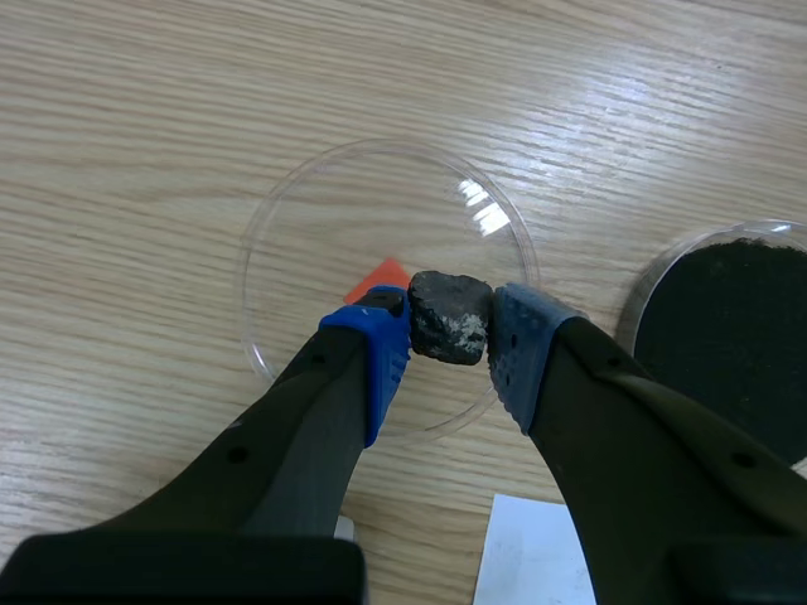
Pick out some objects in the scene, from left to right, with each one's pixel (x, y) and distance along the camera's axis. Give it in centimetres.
- clear plastic lid: [347, 211]; 15.9 cm
- red piece: [388, 272]; 16.0 cm
- white paper: [532, 555]; 16.4 cm
- black powder: [725, 327]; 16.4 cm
- clear container: [772, 232]; 16.6 cm

